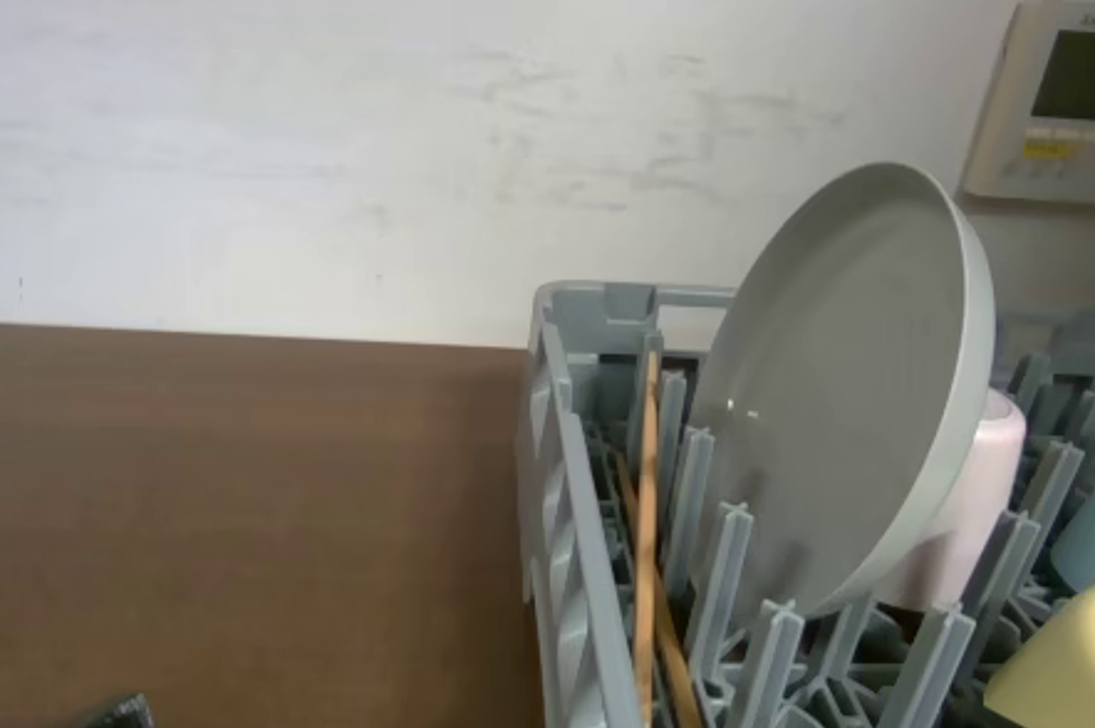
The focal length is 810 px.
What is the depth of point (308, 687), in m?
0.319
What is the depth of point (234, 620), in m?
0.350
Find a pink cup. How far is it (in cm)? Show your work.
Pixel: (984, 496)
Edge pixels: (910, 608), (1019, 414)
Apparent size = sqrt((1019 - 910)^2 + (608 - 414)^2) = 223 px
Physical size ≈ 9.2 cm
Depth = focal length * physical size / apparent size = 810 * 9.2 / 223 = 33.4 cm
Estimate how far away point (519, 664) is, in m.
0.338
